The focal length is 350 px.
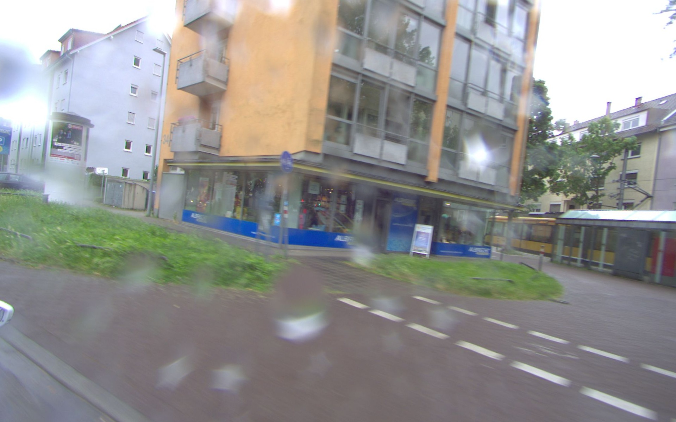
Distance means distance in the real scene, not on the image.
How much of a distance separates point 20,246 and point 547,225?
1110 inches

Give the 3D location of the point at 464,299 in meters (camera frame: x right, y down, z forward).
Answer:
(2.77, 1.68, 7.66)

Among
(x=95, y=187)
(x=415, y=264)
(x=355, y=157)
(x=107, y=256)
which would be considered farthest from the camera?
(x=95, y=187)

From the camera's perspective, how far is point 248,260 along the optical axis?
7.05 metres

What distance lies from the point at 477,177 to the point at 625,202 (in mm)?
29144

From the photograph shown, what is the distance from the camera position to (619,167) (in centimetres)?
3479

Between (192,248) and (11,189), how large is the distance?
21388mm

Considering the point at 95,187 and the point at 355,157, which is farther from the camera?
the point at 95,187

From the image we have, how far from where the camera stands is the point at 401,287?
8.37 meters

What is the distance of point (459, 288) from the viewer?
8.31 m

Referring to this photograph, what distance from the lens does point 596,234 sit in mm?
17935

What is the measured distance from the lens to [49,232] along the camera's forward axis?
760cm

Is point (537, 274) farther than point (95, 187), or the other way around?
point (95, 187)

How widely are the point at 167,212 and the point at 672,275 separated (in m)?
23.0

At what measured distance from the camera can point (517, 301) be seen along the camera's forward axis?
8.33 meters

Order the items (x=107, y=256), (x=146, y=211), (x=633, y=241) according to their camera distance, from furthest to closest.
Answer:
(x=146, y=211), (x=633, y=241), (x=107, y=256)

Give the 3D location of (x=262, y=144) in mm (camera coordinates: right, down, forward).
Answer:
(-2869, -2745, 13021)

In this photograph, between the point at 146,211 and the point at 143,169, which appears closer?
the point at 146,211

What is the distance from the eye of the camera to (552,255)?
2053cm

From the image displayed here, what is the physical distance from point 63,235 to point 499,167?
1536 centimetres

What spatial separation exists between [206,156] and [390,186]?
7818 mm

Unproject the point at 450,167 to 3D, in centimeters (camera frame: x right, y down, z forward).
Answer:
(448, -206, 1406)

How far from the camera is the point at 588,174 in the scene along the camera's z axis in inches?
1362
